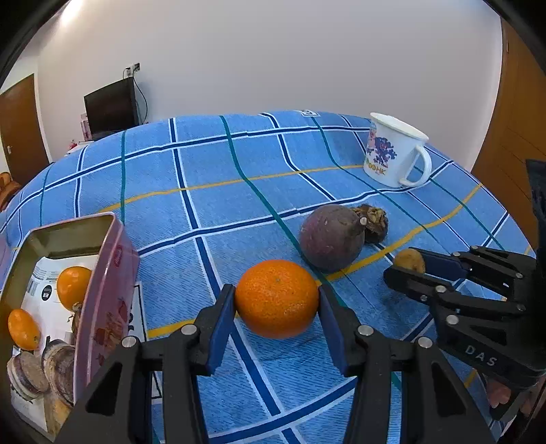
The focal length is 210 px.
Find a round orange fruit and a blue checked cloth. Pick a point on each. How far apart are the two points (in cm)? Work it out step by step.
Round orange fruit: at (275, 293), depth ~ 10.0 cm
Blue checked cloth: at (200, 233), depth ~ 17.7 cm
Offset across the image ~ 7.3 cm
Depth offset = 17.7 - 10.0 = 7.7 cm
Total distance = sqrt(offset across the image**2 + depth offset**2) = sqrt(7.3**2 + 7.7**2) = 10.6 cm
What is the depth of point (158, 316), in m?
0.122
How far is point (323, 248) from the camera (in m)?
0.143
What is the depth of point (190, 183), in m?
0.235
